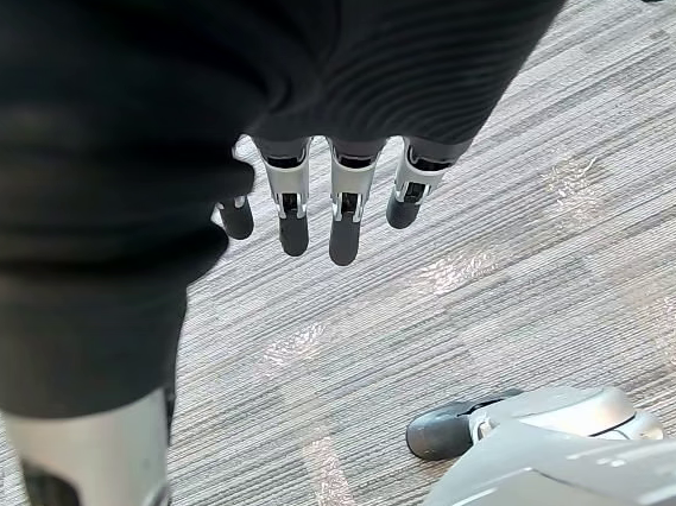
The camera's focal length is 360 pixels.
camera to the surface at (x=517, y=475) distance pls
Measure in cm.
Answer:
I'd say 11 centimeters.
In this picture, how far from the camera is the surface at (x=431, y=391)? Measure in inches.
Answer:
Around 21 inches.
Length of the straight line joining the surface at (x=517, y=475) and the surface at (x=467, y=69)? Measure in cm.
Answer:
My estimate is 12 centimeters.
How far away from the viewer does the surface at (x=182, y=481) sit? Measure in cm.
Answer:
About 59 centimeters from the camera.
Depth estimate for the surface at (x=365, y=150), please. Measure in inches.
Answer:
Maybe 4 inches.
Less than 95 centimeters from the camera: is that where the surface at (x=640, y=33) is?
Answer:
Yes
